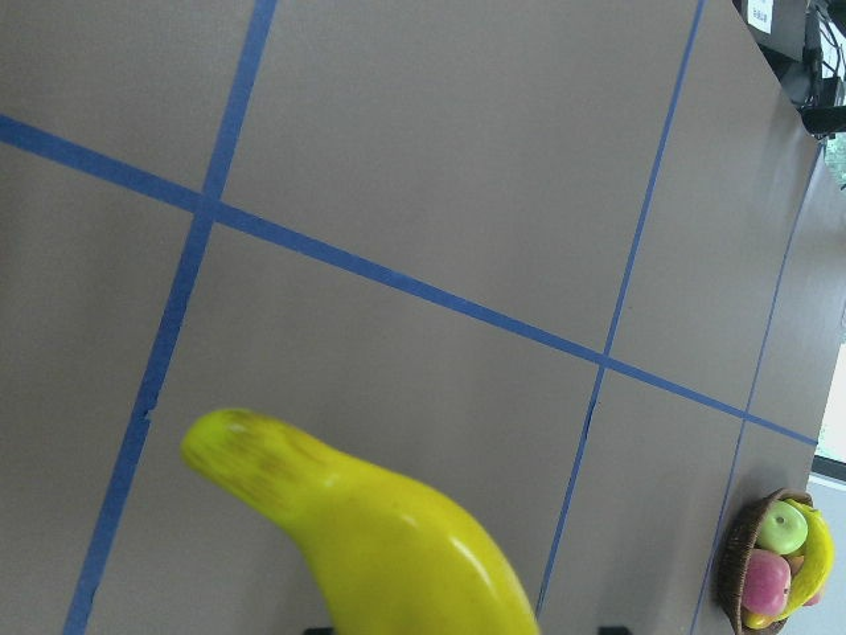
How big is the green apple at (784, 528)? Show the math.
Actual span ≈ 6.8 cm
Opposite edges: (774, 550), (795, 508)
Span in the image = √((795 - 774)² + (550 - 508)²) = 47 px
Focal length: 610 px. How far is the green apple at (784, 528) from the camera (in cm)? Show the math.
Depth = focal length × actual span / span in the image = 610 × 6.8 / 47 = 88.3 cm
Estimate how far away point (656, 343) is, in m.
0.628
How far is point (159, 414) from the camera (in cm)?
29.5
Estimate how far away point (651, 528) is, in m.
0.687
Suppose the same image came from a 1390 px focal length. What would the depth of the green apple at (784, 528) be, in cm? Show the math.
Depth = focal length × actual span / span in the image = 1390 × 6.8 / 47 = 201.1 cm
